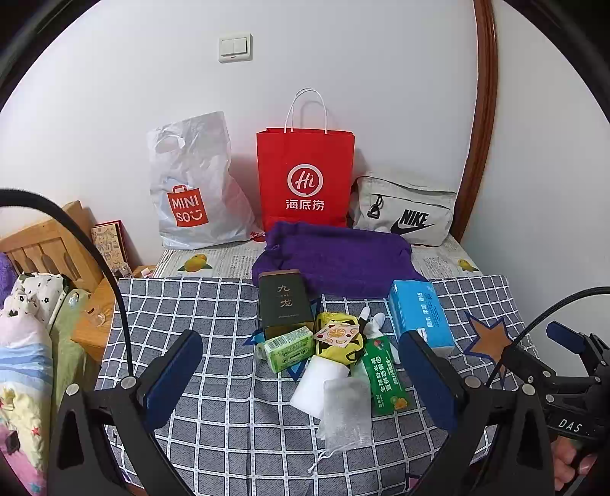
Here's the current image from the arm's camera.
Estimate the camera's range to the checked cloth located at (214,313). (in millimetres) about 413 mm
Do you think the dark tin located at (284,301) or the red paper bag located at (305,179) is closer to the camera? the dark tin
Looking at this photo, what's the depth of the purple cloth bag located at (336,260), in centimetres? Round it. about 55 cm
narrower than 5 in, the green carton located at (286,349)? yes
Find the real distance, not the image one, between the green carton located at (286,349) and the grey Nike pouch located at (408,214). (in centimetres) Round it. about 48 cm
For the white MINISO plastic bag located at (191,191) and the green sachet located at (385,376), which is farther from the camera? the white MINISO plastic bag
